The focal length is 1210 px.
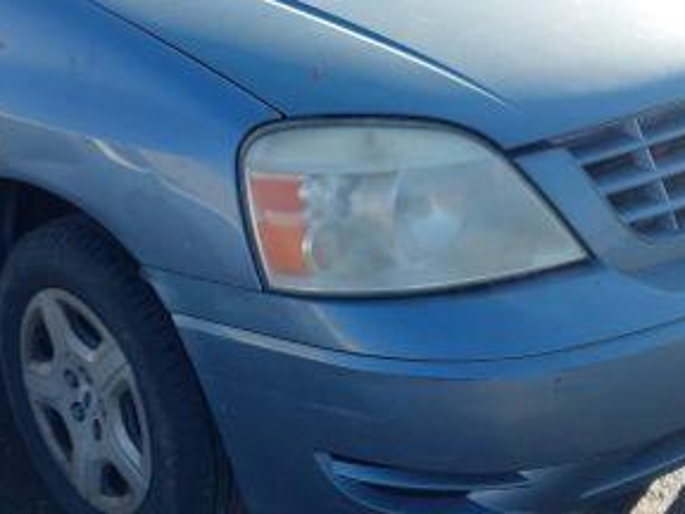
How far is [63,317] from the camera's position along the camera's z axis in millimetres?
2524

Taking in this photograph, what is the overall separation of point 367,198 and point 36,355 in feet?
3.47

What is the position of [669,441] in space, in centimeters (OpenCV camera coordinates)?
(56, 31, 213)

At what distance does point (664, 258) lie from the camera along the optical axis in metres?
2.07

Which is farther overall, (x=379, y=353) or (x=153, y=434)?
(x=153, y=434)

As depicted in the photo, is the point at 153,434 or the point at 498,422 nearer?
the point at 498,422

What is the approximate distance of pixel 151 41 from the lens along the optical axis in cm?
217

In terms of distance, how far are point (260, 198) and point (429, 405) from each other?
1.42 ft

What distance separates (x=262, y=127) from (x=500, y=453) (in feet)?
2.15

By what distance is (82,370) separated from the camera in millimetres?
2537

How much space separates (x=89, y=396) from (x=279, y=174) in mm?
835

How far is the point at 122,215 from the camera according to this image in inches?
86.3

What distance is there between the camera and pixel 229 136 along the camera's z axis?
2.01 m

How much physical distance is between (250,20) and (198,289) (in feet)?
1.66

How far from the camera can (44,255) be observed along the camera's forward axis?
2.43 meters

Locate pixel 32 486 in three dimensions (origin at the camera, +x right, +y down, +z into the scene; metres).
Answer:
(-0.78, 0.58, 3.03)

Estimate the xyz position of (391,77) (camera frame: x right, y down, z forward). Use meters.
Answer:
(0.08, -0.31, 2.05)

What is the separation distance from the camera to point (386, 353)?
192 cm

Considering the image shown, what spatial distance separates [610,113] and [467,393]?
1.77 feet

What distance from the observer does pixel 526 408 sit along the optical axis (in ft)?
6.29
